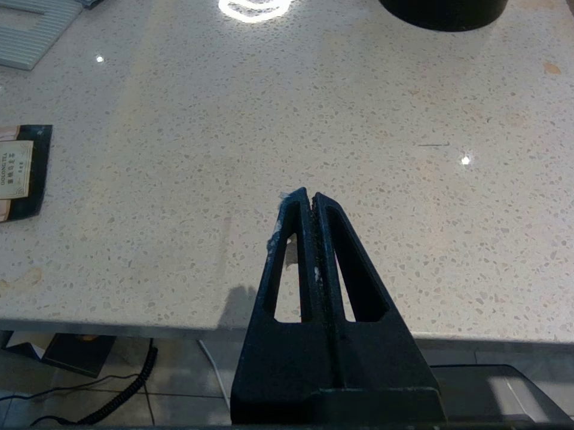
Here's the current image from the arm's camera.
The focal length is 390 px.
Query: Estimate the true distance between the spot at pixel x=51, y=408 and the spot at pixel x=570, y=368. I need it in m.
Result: 1.354
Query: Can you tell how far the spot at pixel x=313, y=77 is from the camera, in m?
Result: 0.350
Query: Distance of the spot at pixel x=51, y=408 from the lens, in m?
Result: 0.965
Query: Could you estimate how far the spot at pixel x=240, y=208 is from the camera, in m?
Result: 0.281
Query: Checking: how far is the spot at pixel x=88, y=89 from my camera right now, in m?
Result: 0.338
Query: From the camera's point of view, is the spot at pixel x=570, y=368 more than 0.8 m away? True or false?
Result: True
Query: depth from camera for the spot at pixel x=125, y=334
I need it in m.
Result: 0.252
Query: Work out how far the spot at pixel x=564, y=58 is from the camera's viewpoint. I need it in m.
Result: 0.368
